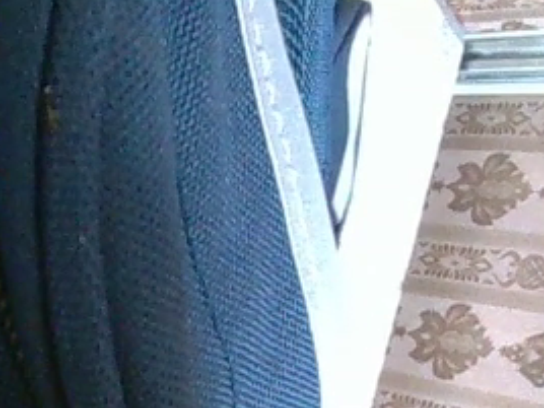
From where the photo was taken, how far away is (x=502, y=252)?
28.59 inches

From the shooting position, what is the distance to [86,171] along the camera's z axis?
2.53 inches

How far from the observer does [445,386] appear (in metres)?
0.702

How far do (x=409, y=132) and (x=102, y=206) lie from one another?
0.595 meters

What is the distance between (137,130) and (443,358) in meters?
0.681

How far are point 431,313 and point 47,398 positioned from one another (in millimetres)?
691

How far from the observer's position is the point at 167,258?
6.9 cm

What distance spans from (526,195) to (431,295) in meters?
0.117

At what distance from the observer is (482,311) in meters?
0.715

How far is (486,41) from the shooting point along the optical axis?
77.3 centimetres

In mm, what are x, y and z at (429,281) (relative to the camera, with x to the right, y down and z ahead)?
(141, 72, 748)

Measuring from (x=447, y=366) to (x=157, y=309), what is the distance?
2.208 feet

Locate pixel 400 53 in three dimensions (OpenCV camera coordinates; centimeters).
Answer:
(9.2, -10.9, 62.3)

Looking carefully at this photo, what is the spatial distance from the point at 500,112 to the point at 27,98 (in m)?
0.753

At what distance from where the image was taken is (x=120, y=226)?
67mm

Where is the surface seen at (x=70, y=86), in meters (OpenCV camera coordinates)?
(-0.016, -0.009, 0.064)

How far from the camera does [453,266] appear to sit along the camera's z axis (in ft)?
2.436

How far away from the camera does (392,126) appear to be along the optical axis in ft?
2.041
